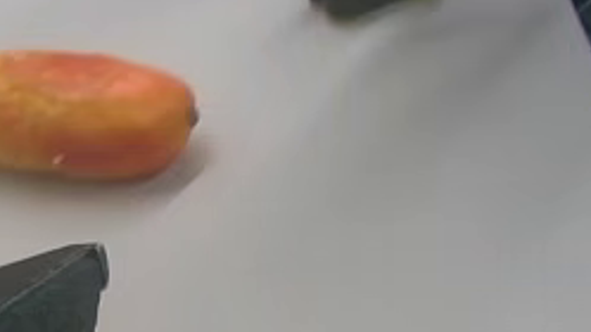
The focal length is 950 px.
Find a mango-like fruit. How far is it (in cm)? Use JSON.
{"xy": [58, 112], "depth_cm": 36.3}
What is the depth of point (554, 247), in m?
0.35
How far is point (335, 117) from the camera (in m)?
0.42
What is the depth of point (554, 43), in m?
0.45
